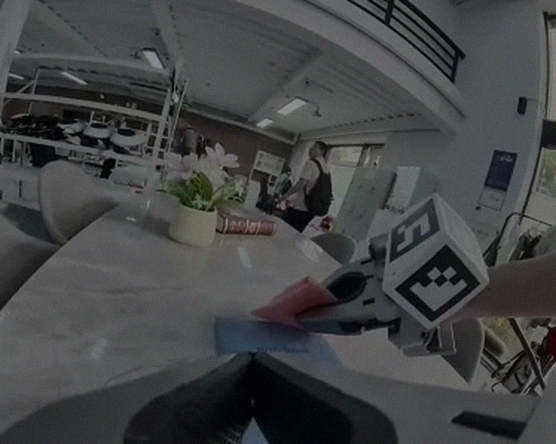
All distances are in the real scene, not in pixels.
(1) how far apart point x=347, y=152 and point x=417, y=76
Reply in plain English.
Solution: Roughly 2.6 m.
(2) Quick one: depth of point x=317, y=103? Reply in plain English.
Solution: Estimated at 4.1 m.
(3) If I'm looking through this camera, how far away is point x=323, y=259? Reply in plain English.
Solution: Point x=323, y=259 sits about 0.7 m away.
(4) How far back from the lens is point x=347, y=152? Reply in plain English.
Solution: 4.8 m or so.
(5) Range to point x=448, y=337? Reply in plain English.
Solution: It's 0.2 m away.
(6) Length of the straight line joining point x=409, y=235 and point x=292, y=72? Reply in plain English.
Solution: About 3.9 m.
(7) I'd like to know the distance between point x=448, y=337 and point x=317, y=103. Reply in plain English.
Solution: About 4.6 m apart.
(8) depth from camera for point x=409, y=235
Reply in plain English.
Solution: Looks like 0.2 m.
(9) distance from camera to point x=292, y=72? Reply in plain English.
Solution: The camera is 3.3 m from point x=292, y=72.
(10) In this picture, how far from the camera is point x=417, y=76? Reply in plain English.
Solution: 2.3 m from the camera.
